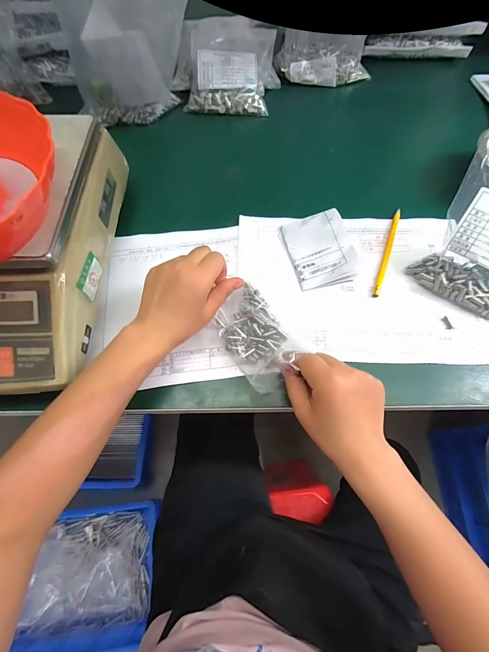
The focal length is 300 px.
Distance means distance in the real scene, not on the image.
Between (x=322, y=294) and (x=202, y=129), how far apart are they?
0.381 m

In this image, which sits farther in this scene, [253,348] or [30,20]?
[30,20]

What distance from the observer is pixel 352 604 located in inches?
12.54

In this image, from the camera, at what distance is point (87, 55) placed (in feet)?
1.354

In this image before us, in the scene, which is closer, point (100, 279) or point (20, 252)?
point (20, 252)

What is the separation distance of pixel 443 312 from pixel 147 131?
53.0cm

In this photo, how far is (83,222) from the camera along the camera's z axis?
32.1 cm

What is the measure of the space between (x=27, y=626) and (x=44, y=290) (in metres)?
0.903

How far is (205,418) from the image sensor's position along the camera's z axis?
53.0cm

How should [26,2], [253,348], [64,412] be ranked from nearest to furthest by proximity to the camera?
[64,412] → [253,348] → [26,2]

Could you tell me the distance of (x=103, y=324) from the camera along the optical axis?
35.2cm

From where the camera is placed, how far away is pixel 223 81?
0.496 meters

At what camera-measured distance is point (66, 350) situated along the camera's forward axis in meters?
0.289

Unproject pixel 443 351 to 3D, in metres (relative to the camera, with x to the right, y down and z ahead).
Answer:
(0.220, 0.028, 0.336)

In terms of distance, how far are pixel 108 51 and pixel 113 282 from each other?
1.029 feet

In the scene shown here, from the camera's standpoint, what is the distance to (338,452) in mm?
258

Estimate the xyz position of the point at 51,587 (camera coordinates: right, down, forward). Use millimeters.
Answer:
(-467, 631, 734)

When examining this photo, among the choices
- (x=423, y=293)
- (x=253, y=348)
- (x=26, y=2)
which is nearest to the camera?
(x=253, y=348)

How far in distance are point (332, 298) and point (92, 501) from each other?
0.902m

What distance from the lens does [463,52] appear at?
0.533 m

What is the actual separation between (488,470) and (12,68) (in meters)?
1.089

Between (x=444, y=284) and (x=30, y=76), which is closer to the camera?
(x=444, y=284)

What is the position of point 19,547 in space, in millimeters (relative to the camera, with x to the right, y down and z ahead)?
(-160, 158, 217)
